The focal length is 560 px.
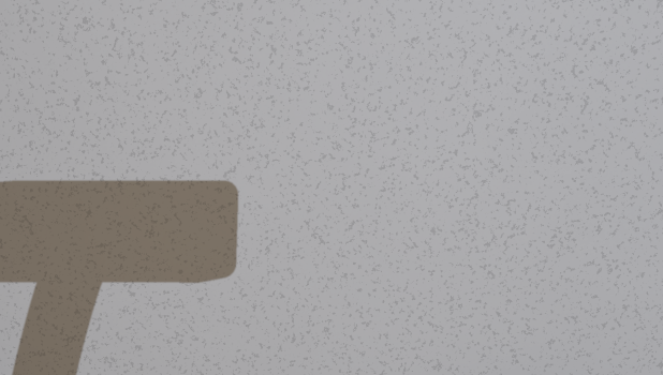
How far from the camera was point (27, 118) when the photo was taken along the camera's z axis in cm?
15.3

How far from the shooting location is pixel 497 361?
17.1 cm

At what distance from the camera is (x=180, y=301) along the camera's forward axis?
0.163 meters

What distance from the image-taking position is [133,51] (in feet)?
0.500

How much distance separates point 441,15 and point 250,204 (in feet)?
0.242

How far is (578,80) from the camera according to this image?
0.161m

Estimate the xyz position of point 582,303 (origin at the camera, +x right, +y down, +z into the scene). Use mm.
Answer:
(73, 34, 170)

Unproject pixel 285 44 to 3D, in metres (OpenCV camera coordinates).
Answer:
(-0.013, -0.039, 0.155)

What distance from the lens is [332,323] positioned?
166mm

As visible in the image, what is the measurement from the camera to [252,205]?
0.160m

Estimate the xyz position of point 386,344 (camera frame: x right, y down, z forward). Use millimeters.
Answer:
(16, 47, 168)

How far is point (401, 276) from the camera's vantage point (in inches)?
6.51

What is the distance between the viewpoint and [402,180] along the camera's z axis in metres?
0.162
